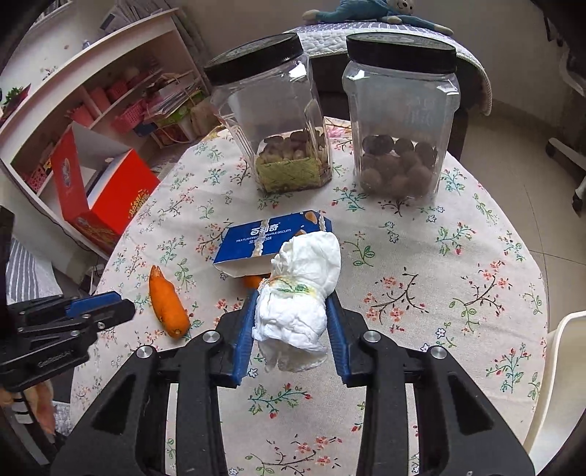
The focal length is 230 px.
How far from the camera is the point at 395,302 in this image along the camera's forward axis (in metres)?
0.168

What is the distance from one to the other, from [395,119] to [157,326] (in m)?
0.310

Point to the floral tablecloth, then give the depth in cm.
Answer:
(421,278), 17.1 cm

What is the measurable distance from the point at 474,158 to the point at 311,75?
69.2cm

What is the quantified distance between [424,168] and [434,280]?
4.05 inches

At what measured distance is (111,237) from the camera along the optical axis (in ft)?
1.810

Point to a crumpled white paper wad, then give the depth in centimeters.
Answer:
(300, 292), 9.8 centimeters

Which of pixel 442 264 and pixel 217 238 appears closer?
pixel 442 264

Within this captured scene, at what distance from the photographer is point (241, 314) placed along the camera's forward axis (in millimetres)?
93

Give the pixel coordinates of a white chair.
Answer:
(559, 366)

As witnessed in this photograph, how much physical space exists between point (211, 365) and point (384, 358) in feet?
0.191

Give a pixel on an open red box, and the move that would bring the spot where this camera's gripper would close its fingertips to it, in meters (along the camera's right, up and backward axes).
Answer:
[110,197], offset (-0.527, 0.158, -0.355)

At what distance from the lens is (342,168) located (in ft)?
0.847

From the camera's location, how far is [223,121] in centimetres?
19.4

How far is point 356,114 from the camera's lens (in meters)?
0.161

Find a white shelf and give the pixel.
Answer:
(92,72)

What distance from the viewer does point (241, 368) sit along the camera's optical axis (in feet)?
0.228

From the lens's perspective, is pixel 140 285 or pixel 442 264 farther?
pixel 140 285

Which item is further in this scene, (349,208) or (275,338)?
(349,208)

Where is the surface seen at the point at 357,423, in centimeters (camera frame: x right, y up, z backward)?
(4.9, -13.9, -12.4)

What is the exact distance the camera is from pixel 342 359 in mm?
70

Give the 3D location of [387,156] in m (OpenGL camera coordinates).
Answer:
(0.086, 0.076, -0.184)
